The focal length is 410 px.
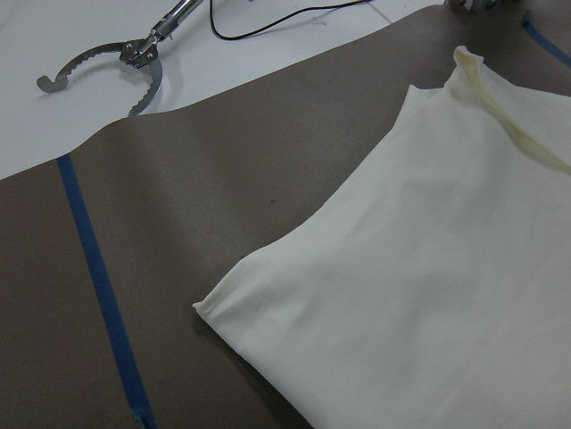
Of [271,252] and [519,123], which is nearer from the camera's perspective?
[271,252]

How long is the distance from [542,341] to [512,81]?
0.212 meters

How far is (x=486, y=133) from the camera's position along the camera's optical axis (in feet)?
1.000

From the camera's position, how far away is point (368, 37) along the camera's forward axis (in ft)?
1.214

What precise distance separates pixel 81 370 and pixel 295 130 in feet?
0.696

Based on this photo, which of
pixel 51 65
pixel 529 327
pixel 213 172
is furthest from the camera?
pixel 51 65

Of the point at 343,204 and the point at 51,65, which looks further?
the point at 51,65

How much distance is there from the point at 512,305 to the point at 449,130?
0.135 m

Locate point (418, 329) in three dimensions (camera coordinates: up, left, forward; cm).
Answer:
(-6.3, -7.4, 23.2)

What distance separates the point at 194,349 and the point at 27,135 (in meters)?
0.375

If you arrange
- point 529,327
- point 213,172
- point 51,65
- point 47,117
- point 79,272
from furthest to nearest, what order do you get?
point 51,65
point 47,117
point 213,172
point 79,272
point 529,327

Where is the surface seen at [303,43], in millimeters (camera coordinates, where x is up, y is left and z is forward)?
(224, -23, 536)

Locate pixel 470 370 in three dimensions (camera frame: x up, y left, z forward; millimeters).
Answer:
(-81, -98, 219)

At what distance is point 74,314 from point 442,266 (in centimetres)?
22.4

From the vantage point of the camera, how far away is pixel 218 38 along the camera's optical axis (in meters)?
0.547

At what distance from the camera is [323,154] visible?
30.4 centimetres

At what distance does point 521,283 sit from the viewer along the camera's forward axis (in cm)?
24.3

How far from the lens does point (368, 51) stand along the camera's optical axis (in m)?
0.361

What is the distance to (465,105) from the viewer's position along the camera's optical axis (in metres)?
0.321

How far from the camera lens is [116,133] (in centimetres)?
32.2

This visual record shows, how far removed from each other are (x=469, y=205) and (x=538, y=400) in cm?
12.0

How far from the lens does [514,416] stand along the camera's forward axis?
0.206m
